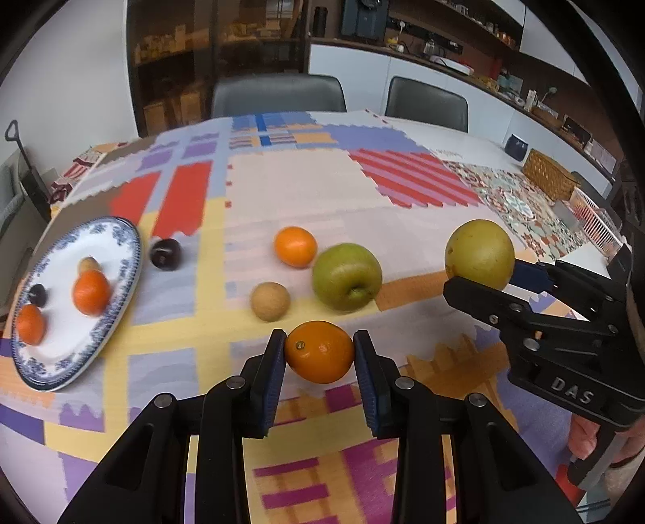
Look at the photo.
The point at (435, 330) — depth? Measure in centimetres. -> The camera is 18.1cm from the point at (435, 330).
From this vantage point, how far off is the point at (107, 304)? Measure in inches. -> That's 6.0in.
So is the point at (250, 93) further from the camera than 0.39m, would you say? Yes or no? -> Yes.
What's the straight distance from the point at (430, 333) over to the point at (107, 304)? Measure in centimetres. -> Somewhere around 27.0cm.
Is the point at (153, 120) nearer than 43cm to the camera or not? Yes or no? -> No.
